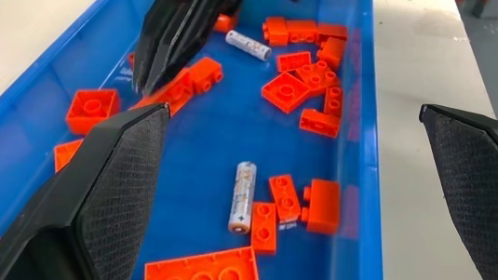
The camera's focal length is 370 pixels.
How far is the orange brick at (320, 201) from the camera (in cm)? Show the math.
Physical span ≈ 3.3 cm
Edge pixels: (320, 180), (320, 233)
Apparent span = 233 - 180 = 53 px
Distance = focal length * physical span / apparent span = 370 * 3.3 / 53 = 23.0 cm
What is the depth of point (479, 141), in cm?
7.5
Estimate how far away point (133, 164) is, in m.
0.076
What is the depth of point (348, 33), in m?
0.347
